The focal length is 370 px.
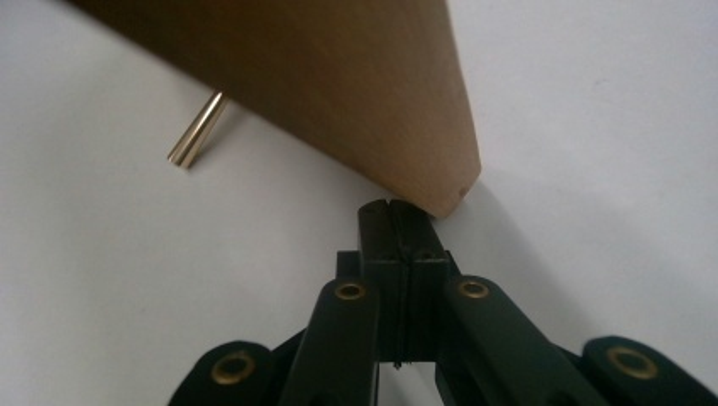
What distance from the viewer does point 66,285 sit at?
4.69 inches

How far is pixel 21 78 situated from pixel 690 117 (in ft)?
0.883

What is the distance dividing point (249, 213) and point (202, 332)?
40mm

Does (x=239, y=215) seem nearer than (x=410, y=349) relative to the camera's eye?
No

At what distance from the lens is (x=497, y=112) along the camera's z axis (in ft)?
0.450

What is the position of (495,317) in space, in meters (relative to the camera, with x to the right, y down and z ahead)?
(0.023, 0.019, 0.062)

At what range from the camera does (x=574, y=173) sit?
12.4 cm

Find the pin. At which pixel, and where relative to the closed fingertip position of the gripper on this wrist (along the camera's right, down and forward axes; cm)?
[197, 129], offset (-7.0, -3.5, 2.8)

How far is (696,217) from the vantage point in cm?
11.5

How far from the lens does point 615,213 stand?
0.118 metres

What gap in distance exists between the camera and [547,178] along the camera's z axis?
0.408ft

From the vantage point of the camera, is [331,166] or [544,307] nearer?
[544,307]

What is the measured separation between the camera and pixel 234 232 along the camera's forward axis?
0.405ft

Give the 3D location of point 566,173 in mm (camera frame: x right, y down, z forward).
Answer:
(71, -10, 125)

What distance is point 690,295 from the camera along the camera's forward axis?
0.106 m

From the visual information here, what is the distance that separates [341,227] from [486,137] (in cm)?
6.2

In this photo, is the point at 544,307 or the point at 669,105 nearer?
the point at 544,307

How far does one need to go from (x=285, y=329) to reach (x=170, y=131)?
0.090 metres
